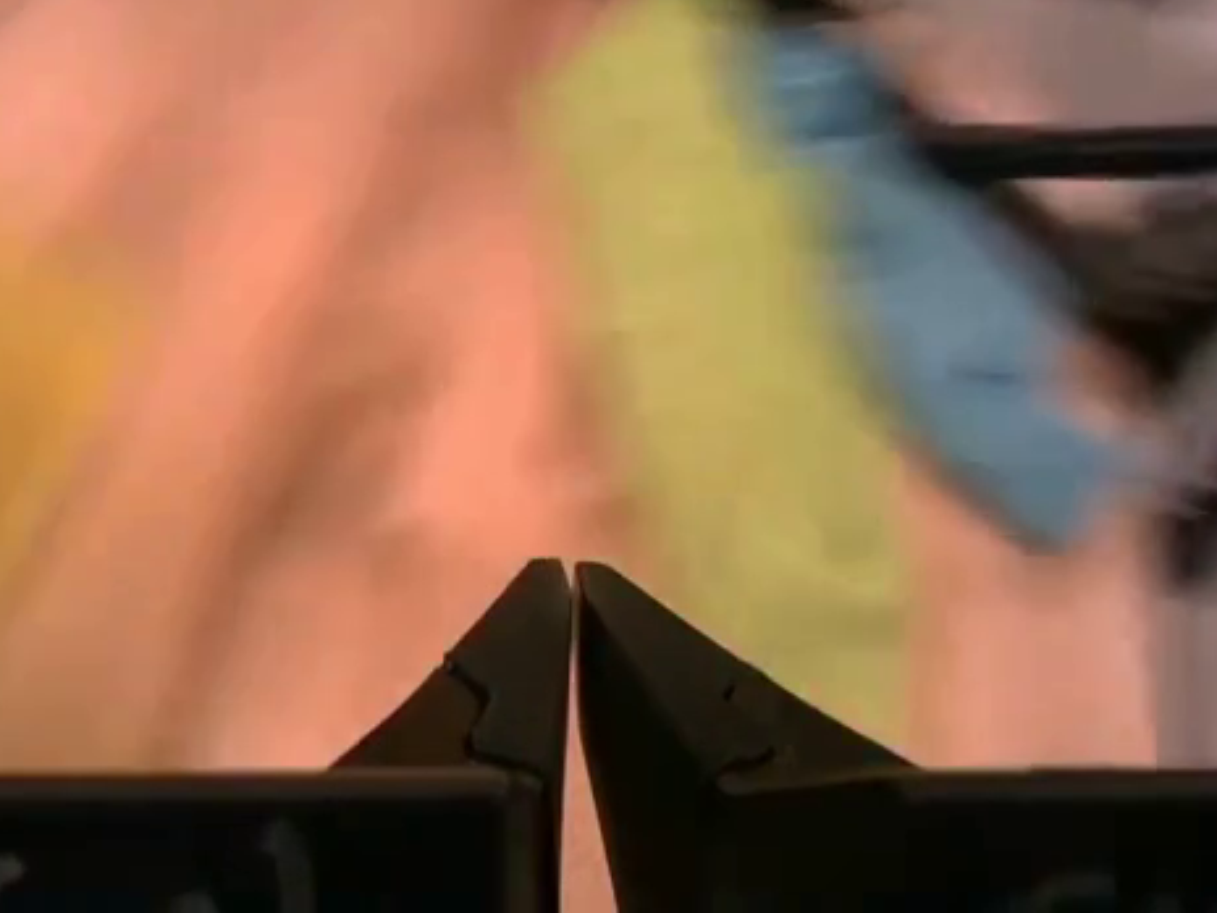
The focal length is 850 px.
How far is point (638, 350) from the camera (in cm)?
34.3
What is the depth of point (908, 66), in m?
0.498
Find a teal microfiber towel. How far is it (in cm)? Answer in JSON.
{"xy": [948, 284], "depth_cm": 44.5}
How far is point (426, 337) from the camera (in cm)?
30.5
